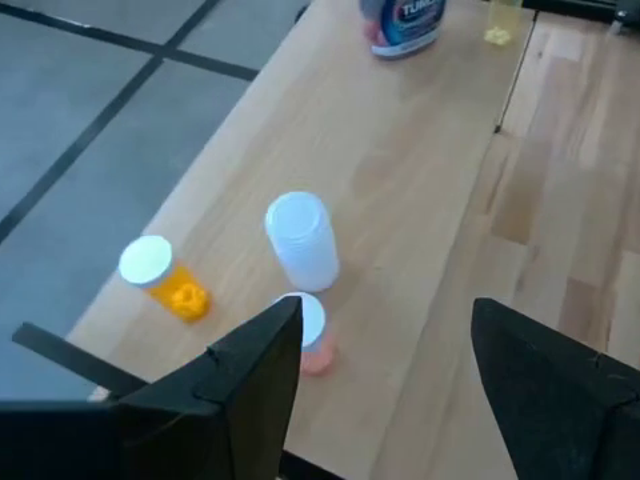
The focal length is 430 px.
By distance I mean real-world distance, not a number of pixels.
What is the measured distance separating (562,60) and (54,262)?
1.576 metres

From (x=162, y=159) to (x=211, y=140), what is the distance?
143.9 centimetres

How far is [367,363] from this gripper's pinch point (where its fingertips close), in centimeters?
13.7

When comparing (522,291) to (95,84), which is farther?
(95,84)

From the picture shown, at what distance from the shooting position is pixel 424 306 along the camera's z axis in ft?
0.807

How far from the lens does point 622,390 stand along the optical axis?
0.191 feet

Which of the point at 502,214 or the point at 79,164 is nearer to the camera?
the point at 502,214

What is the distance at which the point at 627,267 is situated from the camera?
38.4 centimetres

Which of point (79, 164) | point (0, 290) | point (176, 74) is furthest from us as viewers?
point (176, 74)

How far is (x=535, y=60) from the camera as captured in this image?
533 millimetres

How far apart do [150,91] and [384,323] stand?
6.292 feet

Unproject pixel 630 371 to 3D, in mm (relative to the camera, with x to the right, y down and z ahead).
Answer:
(49, 21, 64)

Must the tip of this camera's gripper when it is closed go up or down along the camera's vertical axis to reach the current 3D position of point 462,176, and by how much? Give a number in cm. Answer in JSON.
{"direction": "up", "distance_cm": 6.3}

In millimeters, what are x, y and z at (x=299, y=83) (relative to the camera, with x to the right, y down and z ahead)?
(-16, -127, 354)

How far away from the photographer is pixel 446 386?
14.21 inches

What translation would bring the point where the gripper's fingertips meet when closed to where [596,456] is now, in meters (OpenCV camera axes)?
(0.020, 0.011, -0.050)

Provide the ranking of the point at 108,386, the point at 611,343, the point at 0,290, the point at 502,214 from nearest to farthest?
the point at 108,386, the point at 611,343, the point at 502,214, the point at 0,290

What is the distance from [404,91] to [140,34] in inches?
84.86

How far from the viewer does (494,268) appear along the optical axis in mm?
405

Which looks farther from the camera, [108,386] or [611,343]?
[611,343]

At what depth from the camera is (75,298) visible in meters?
1.426

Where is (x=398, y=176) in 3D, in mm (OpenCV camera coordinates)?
(54, -43, 294)

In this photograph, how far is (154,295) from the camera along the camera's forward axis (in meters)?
0.229

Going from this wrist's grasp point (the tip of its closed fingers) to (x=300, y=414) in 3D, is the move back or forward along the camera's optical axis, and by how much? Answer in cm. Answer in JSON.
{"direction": "forward", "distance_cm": 12.1}

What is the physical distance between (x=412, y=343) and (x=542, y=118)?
383 mm

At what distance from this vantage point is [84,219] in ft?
5.175

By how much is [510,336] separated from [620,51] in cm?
61.9
